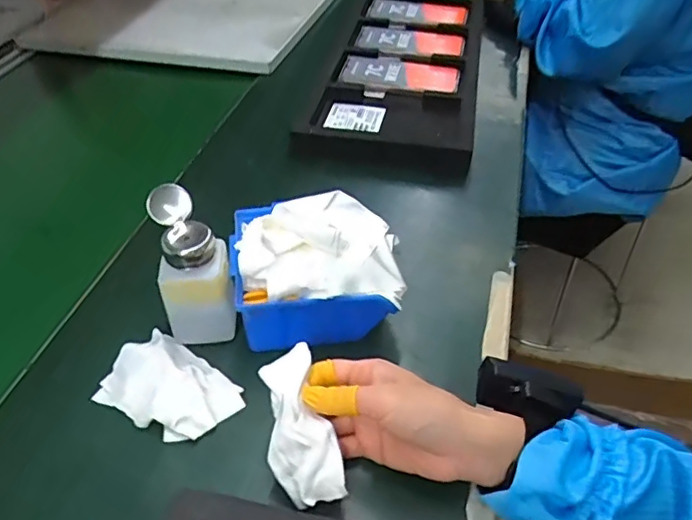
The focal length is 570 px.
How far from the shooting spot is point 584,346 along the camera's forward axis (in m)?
1.30

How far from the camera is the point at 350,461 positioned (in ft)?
1.35

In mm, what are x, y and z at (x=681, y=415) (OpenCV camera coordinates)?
(430, 199, 727)

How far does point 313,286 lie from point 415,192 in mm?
250

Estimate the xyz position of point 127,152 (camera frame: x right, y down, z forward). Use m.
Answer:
(-0.412, -0.202, 1.072)

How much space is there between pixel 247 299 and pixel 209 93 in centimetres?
51.3

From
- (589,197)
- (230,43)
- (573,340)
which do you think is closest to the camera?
(230,43)

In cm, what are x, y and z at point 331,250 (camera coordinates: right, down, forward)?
(-1.1, -0.7, 45.0)

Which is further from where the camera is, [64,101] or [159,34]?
[64,101]

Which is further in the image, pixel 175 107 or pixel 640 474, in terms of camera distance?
pixel 175 107

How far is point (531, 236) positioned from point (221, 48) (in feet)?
2.15

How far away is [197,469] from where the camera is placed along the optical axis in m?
0.41

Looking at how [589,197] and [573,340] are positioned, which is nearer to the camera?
[589,197]

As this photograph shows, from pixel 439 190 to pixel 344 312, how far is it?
0.24 metres

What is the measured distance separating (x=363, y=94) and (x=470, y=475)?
20.54 inches

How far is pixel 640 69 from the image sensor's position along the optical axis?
80.8 cm

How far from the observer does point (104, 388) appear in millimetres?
449

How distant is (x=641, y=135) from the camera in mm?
896

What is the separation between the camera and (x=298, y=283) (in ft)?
1.43

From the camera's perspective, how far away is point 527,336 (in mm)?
1340

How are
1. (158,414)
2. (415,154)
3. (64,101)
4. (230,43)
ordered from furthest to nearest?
(64,101), (230,43), (415,154), (158,414)

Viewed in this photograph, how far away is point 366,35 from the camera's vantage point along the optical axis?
2.770 ft

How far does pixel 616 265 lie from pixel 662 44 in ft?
2.38
